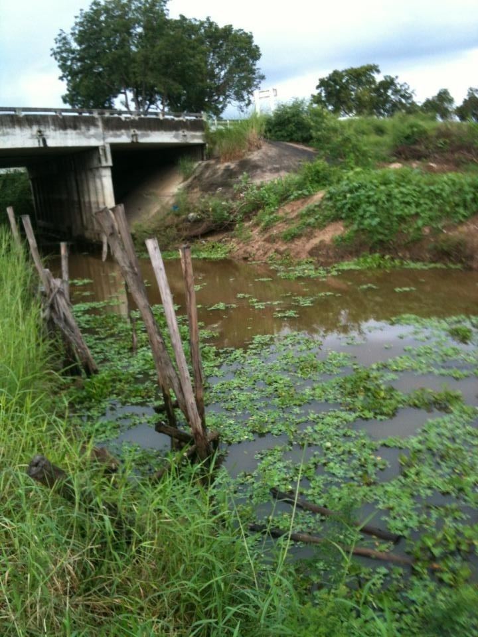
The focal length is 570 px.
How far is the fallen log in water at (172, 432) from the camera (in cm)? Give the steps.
Edges: (155, 424), (194, 442)
Real size ≈ 33.2 cm
Size in pixels = sqrt((194 - 155)^2 + (442 - 424)^2) = 43 px
Distance from the camera = focal length * real size / size in pixels = 570 * 33.2 / 43 = 440.1 cm
